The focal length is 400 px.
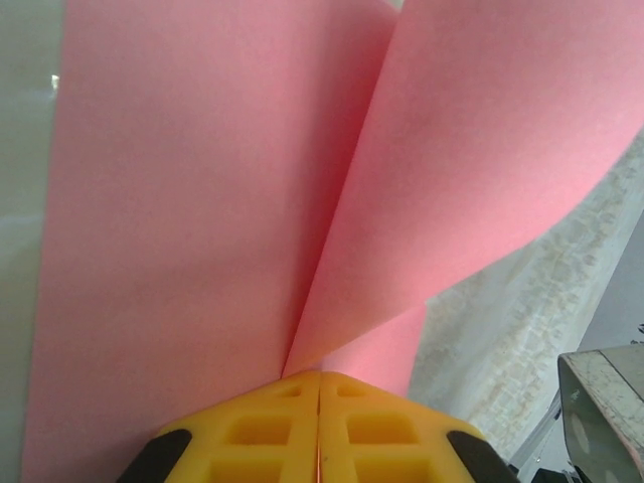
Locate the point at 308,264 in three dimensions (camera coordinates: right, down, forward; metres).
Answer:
(-0.001, 0.004, 0.077)

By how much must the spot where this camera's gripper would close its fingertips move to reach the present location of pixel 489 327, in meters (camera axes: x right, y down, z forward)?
(0.077, 0.003, 0.083)

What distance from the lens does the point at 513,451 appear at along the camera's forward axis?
0.402 metres

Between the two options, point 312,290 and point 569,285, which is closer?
point 312,290

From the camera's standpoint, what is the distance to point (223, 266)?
2.44 inches

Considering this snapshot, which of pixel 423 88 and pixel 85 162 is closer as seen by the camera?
pixel 85 162

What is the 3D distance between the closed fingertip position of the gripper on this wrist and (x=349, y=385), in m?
0.015

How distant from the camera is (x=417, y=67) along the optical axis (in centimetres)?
7.3

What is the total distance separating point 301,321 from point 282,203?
1.09 inches

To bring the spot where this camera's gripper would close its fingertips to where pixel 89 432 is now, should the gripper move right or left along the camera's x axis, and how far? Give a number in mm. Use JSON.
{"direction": "left", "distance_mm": 34}

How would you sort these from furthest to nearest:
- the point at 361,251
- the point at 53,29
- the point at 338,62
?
the point at 361,251 > the point at 338,62 > the point at 53,29

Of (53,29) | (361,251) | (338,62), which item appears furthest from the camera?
(361,251)

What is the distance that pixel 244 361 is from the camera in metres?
0.074

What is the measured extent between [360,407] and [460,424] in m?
0.017

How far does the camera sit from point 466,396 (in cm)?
19.6

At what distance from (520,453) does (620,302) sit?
0.766ft

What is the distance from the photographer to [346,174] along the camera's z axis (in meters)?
0.075

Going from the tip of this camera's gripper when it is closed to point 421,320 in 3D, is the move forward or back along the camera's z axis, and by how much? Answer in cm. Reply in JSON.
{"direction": "forward", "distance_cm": 3.0}

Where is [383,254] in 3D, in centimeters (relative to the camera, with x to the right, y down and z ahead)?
(1.5, 0.2, 8.6)

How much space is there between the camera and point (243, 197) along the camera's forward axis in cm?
6.0

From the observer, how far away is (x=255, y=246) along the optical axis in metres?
0.065

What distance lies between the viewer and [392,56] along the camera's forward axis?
72 mm

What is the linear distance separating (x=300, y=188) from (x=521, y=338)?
21.4cm

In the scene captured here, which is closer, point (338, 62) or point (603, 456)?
point (338, 62)

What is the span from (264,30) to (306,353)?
0.062 metres

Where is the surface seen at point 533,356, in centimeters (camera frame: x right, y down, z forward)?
(15.5, 7.9, 27.8)

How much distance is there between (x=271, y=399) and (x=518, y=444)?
0.443 m
